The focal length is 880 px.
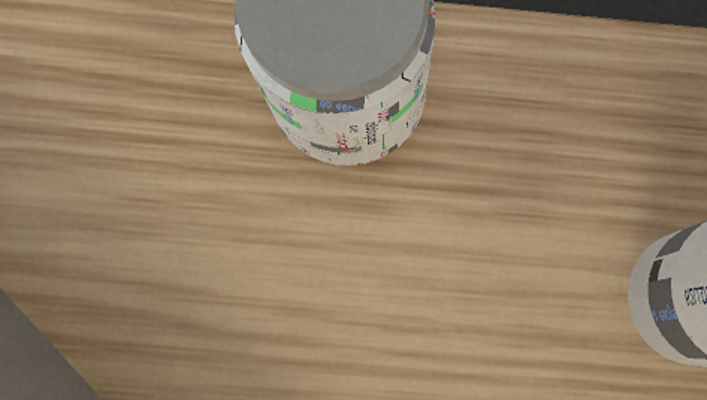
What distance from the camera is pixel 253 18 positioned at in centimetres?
37.0

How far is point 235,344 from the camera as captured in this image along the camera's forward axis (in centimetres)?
48.9

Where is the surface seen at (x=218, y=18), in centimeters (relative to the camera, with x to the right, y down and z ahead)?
(-7.7, -10.6, 51.9)

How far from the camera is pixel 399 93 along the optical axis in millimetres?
387

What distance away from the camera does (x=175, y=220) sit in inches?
19.75

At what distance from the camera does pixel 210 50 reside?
517 mm

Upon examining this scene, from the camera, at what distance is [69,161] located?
509 mm

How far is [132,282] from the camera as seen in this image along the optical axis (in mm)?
497

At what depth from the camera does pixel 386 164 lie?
1.645 feet
